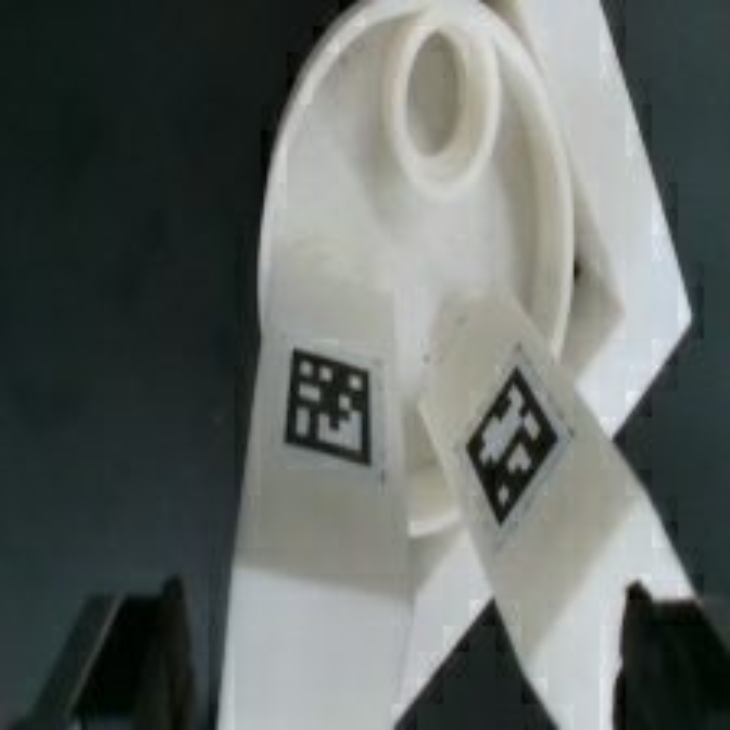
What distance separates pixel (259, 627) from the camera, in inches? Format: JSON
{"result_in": 3.9}

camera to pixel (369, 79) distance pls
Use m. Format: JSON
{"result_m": 0.169}

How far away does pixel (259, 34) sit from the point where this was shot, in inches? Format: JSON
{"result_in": 6.7}

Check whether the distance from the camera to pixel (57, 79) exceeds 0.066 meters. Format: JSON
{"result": true}

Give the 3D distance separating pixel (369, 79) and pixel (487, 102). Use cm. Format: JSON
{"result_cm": 3.8}

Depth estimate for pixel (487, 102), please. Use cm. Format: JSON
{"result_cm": 15.7}

